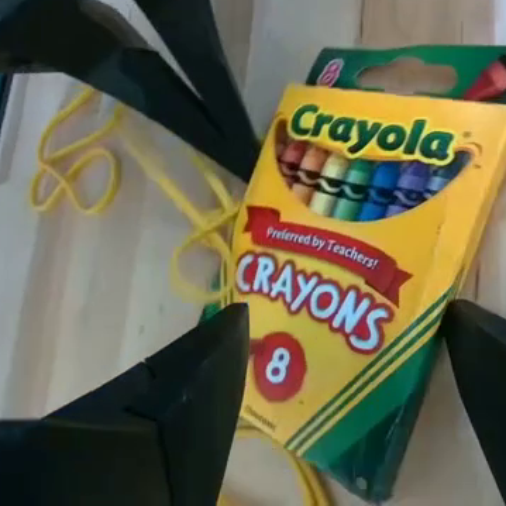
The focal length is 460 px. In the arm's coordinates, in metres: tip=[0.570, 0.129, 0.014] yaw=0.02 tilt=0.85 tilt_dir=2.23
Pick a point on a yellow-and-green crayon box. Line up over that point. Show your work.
Yellow-and-green crayon box: at (347, 279)
Where the gripper would land: (359, 328)
Error right in the picture ~ -0.001 m
Error up in the picture ~ 0.011 m
Picture right, in the arm's axes = (cos(yaw), sin(yaw)) = (cos(0.02), sin(0.02)) = (1.000, 0.020)
Picture up, in the arm's axes = (-sin(yaw), cos(yaw)) = (-0.020, 1.000)
Move = error right * picture right + error up * picture up = -0.001 * (1.000, 0.020) + 0.011 * (-0.020, 1.000) = (-0.001, 0.011) m
New position = tip + move = (0.570, 0.129) + (-0.001, 0.011) = (0.569, 0.140) m
Distance to move = sqrt((-0.001)**2 + 0.011**2) = 0.011 m
Lined up before moving (within 0.02 m)? 0.011 < 0.02, so yes
